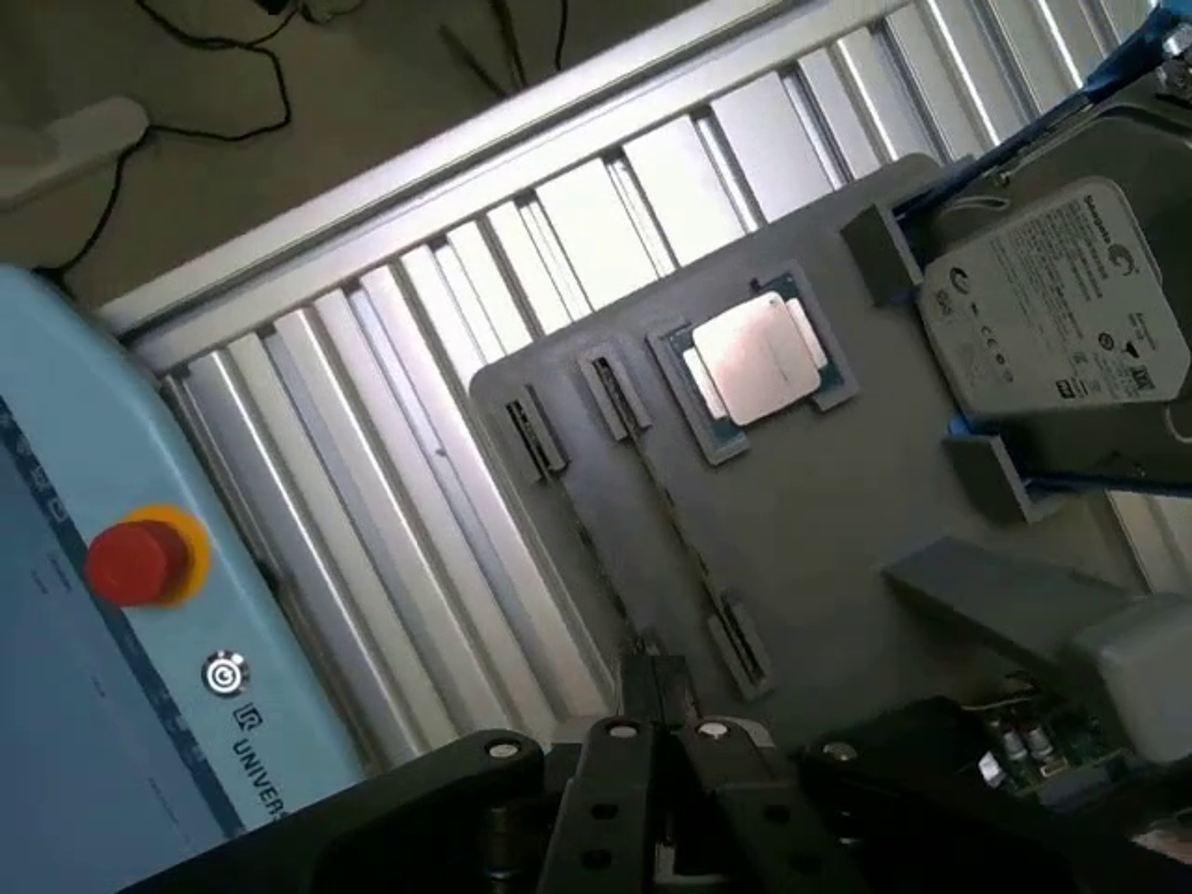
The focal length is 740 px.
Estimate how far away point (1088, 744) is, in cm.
22.3
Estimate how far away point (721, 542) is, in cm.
29.4
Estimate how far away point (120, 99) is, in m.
1.135
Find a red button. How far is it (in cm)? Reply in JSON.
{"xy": [138, 563], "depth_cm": 24.6}
